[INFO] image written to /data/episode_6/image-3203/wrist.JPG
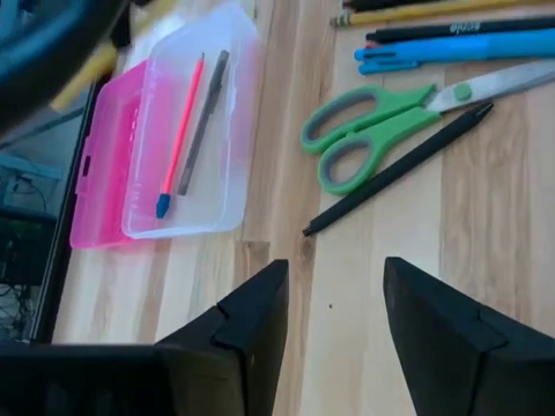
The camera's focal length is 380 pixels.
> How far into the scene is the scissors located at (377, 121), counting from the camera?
about 10.0 in
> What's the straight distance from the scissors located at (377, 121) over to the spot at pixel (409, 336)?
about 7.7 in
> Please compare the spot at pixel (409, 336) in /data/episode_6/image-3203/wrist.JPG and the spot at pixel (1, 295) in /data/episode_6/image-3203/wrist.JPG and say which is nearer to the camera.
the spot at pixel (409, 336) in /data/episode_6/image-3203/wrist.JPG
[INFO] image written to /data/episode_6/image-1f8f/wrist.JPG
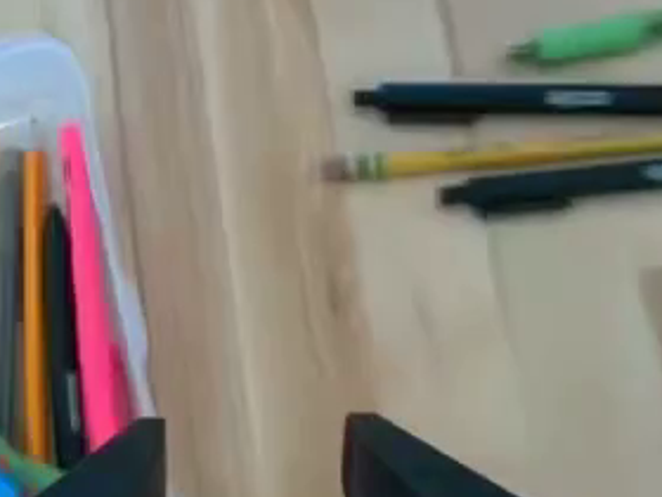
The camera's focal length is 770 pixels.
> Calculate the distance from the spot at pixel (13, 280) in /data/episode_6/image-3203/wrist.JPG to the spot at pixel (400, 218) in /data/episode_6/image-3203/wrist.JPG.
about 109.7 in
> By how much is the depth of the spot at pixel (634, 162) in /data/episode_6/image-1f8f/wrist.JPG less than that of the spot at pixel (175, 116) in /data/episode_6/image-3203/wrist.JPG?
5.5 in
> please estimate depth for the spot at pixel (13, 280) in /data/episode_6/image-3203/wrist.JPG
about 94.4 in
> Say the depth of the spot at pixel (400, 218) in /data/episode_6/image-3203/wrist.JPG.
about 9.1 in
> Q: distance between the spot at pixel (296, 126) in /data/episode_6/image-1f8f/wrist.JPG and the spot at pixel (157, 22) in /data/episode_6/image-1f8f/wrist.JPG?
about 2.8 in
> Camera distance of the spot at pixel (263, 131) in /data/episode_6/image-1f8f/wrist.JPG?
about 11.3 in
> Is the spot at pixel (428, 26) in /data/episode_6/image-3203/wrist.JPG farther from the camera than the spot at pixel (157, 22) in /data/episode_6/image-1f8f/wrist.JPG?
no
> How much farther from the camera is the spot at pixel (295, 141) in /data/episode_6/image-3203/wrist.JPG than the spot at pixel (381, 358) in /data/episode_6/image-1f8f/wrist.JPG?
1.7 in
